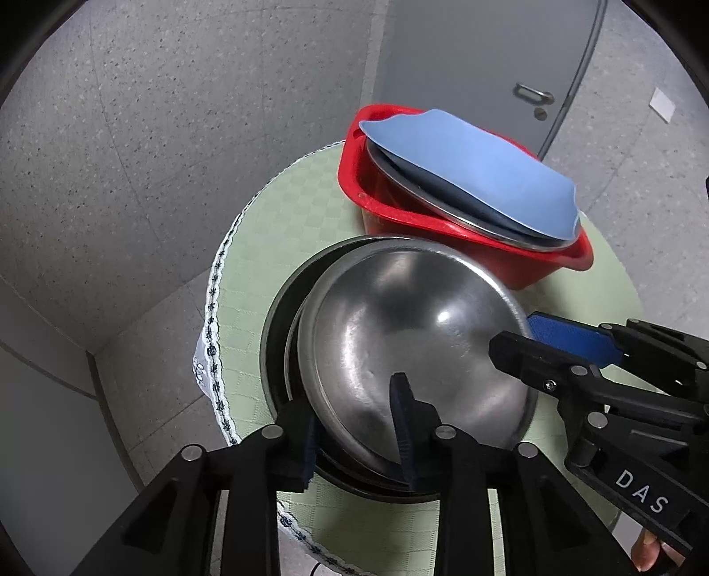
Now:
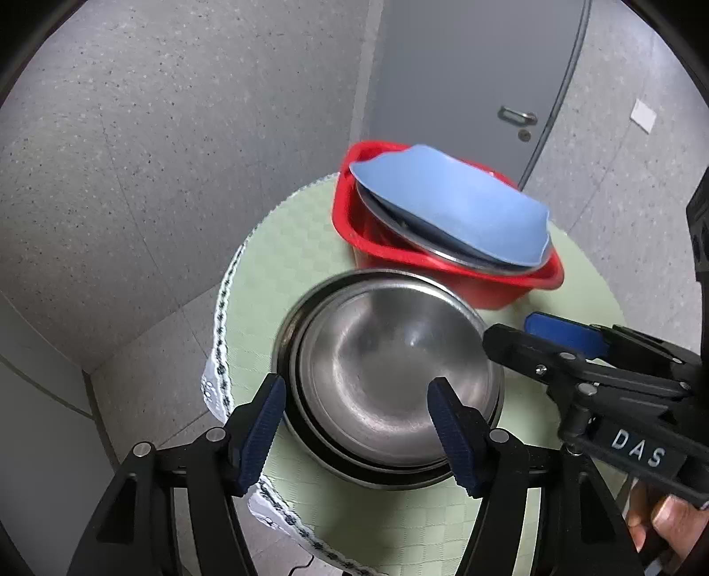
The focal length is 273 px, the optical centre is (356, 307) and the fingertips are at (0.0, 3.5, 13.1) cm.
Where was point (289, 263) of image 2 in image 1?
[291, 232]
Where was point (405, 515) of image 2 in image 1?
[413, 519]
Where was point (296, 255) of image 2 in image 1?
[299, 223]
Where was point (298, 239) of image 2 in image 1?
[302, 206]
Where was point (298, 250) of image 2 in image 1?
[301, 218]
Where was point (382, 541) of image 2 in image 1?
[385, 545]
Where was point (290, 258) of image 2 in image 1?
[293, 227]
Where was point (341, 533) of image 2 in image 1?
[340, 535]
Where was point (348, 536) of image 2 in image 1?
[349, 538]
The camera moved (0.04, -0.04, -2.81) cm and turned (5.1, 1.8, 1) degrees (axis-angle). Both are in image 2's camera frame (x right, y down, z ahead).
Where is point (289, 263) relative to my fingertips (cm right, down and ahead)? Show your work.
Match in image 1: (291, 232)
Lens distortion: small
With the camera's turn undone = (291, 232) rotated by (-5.1, -1.8, -1) degrees = (282, 258)
Parallax in x = 282 - 289 = -7 px, too small to triangulate
Depth: about 26.5 cm
Right of the camera: about -6.7 cm
Down from the camera: about -4.4 cm
Offset = (right, down, depth) - fingertips = (-6.7, -4.4, 26.5) - (0.0, 3.5, 13.1) = (-6.7, -7.9, 13.4) cm
Between the fingers? no
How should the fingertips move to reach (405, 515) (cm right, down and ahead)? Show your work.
Match in image 1: (413, 519)
Lens distortion: large, but it mostly cancels out here
With the camera's turn undone = (413, 519) rotated by (-5.1, -1.8, -1) degrees = (412, 558)
Parallax in y = 558 - 515 = 43 px
Pixels from centre = 558 - 307 = 251 px
Depth = (focal length * move down - pixels from centre * move ahead) / parallax = (273 * (-0.04) - 251 * (-2.81)) / 43 = (-10.92 - (-705.31)) / 43 = 694.39 / 43 = 16.1 cm
Right of the camera: about 3.7 cm
Down from the camera: about 15.9 cm
Offset = (right, down, depth) - fingertips = (3.7, 15.9, 16.1) - (0.0, 3.5, 13.1) = (3.7, 12.4, 3.0) cm
Between the fingers? no
